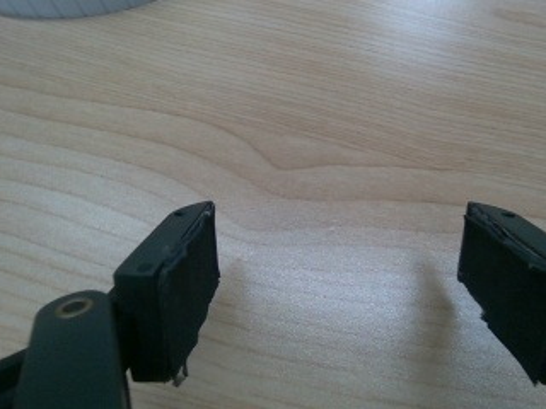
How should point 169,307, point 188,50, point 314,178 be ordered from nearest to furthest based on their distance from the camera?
point 169,307, point 314,178, point 188,50

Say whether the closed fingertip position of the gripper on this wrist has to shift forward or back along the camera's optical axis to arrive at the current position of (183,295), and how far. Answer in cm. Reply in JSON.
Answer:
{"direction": "back", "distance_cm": 3.7}

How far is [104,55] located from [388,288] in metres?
0.148

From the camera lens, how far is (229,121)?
0.466 feet

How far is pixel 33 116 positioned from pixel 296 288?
12.1 cm

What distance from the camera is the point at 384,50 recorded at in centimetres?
15.4

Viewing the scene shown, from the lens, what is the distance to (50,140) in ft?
0.473

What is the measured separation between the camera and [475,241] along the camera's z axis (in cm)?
8.3

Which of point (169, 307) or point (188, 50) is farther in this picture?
point (188, 50)

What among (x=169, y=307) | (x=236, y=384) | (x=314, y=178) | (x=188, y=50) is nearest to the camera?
(x=169, y=307)

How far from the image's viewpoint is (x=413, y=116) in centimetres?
13.7

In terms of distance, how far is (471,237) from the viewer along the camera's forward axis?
84 mm

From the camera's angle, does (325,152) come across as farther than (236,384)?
Yes

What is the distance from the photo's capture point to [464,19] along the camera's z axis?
0.523 ft

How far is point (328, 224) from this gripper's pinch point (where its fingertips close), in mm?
10

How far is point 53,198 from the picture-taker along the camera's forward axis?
0.436 ft

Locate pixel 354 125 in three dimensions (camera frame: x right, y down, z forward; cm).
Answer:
(3.1, -3.0, 13.7)

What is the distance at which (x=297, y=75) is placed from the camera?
0.492 feet

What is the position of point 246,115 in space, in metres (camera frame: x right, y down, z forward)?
(-0.010, -0.034, 0.143)

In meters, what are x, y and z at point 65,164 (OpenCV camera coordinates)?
(-0.073, -0.014, 0.139)

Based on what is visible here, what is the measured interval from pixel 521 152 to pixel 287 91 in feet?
0.298

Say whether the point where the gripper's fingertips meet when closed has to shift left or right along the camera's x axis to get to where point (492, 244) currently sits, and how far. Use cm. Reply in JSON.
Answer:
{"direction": "right", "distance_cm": 2.8}

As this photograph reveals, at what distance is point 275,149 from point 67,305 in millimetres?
86

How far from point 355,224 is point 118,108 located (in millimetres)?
101

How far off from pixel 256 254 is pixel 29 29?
149 millimetres

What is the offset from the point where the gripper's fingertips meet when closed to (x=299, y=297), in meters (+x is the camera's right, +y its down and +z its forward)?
(-0.011, 0.021, 0.000)

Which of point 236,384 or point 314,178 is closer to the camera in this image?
point 236,384
